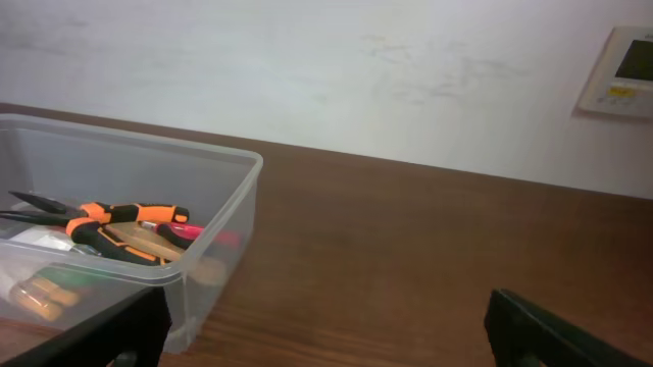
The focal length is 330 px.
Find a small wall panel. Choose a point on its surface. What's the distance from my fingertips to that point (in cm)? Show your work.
Where the fingertips would meet: at (322, 303), depth ≈ 9.5 cm
Small wall panel: at (623, 71), depth ≈ 50.8 cm
Forward = object depth − fingertip depth = 50.8 − 9.5 = 41.3 cm
Right of the fingertips ≈ 46.5 cm
Down from the fingertips ≈ -20.6 cm
Distance = √(forward² + right² + down²) = √(41.3² + 46.5² + (-20.6)²) = 65.5 cm
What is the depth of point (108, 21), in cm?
59.2
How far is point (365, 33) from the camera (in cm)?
55.2
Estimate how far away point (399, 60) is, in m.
0.563
